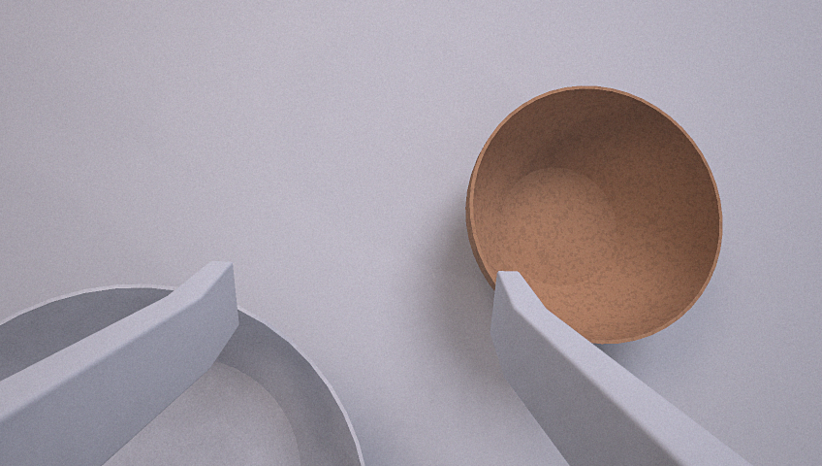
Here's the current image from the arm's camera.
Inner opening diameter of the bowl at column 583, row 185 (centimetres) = 9.8 centimeters
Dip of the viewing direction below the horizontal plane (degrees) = 80°
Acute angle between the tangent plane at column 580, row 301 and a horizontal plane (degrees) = 41°
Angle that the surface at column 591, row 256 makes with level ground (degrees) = 0°
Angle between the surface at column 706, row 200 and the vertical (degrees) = 3°
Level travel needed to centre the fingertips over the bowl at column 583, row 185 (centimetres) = 9.5 centimeters
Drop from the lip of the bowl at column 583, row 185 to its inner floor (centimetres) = 3.8 centimeters
